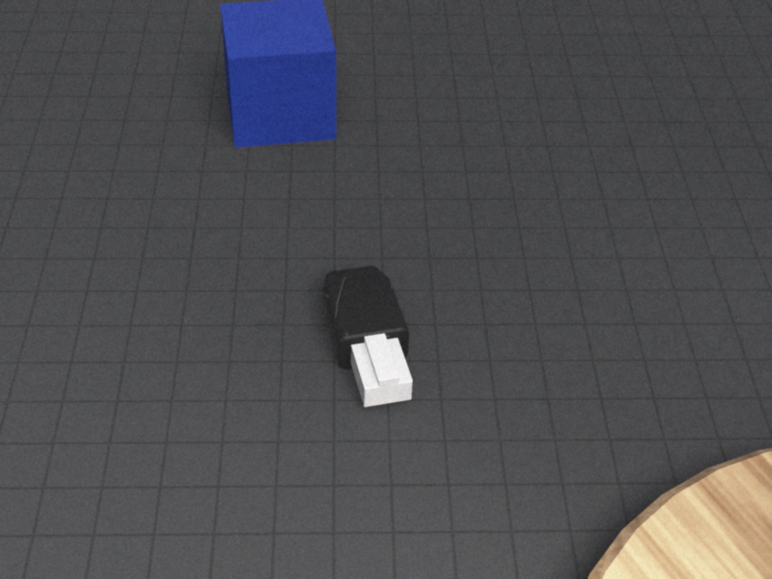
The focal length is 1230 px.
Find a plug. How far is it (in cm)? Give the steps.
Position in the image: (368, 332)
Endpoints: (332, 346), (406, 325)
Apparent size = √((406 - 332)² + (346 - 325)²) = 77 px
Real size ≈ 1.9 cm
Distance from the camera = focal length × real size / apparent size = 1230 × 1.9 / 77 = 30.4 cm
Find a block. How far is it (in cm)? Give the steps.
Position in the image: (280, 71)
Endpoints: (225, 75), (336, 67)
Apparent size = √((336 - 225)² + (75 - 67)²) = 111 px
Real size ≈ 3.2 cm
Distance from the camera = focal length × real size / apparent size = 1230 × 3.2 / 111 = 35.5 cm
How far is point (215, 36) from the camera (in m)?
0.417
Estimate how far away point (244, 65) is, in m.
0.352
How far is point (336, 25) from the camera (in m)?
0.425
